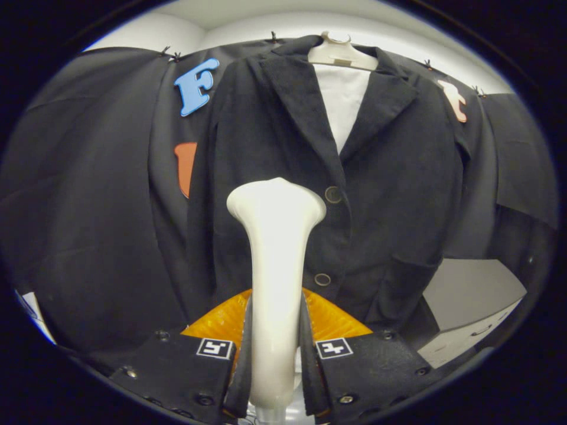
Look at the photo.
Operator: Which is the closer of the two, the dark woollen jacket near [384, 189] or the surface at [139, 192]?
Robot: The dark woollen jacket near [384, 189]
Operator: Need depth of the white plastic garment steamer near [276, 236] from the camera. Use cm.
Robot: Around 12.9 cm
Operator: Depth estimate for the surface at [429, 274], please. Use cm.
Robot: Around 21.5 cm
